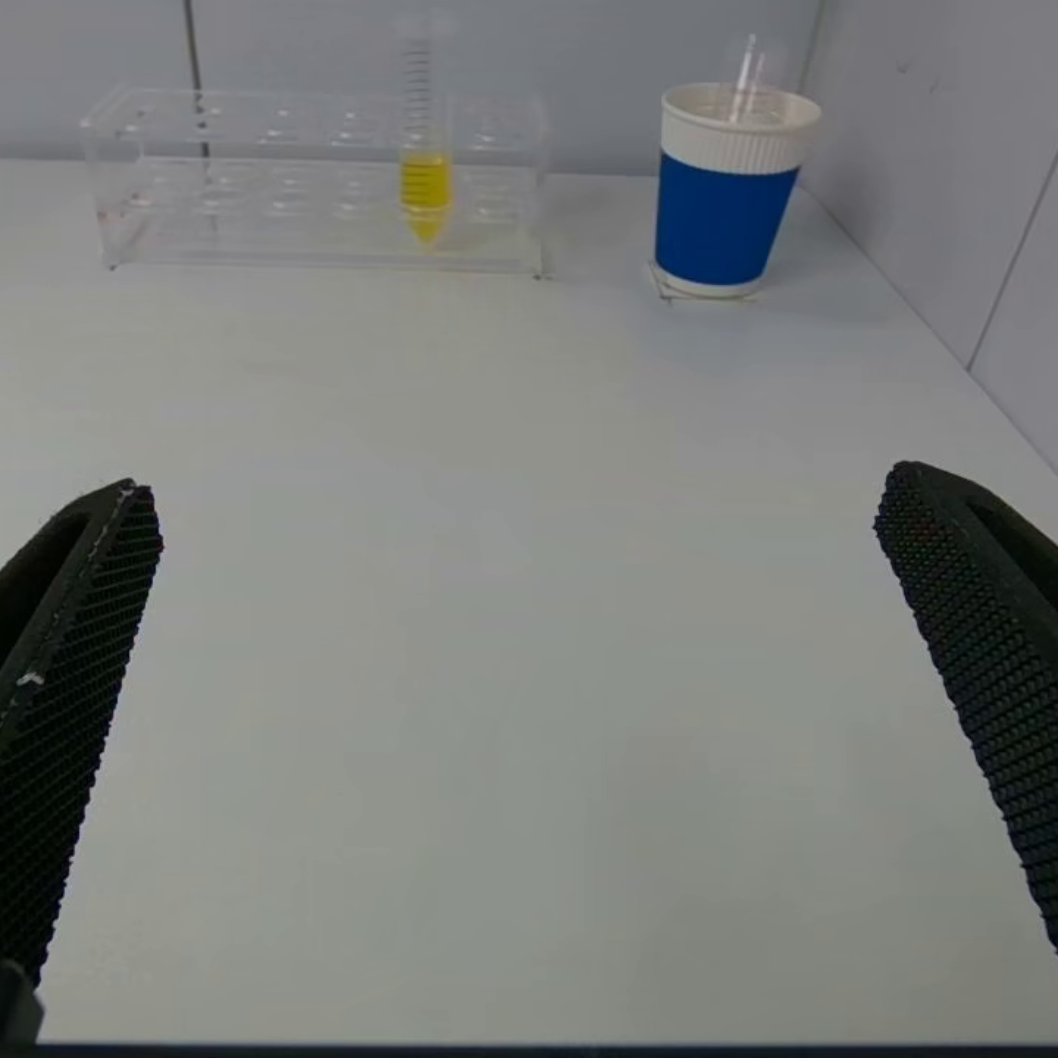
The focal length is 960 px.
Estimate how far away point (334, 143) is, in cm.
64.5
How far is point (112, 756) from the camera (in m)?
0.258
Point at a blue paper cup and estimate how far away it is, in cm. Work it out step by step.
Location: (728, 159)
Edges: (730, 296), (741, 120)
Span in the image = √((741 - 730)² + (296 - 120)²) = 176 px
Physical span ≈ 8.9 cm
Depth = focal length · physical span / span in the image = 960 · 8.9 / 176 = 48.5 cm
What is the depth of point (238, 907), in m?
0.226
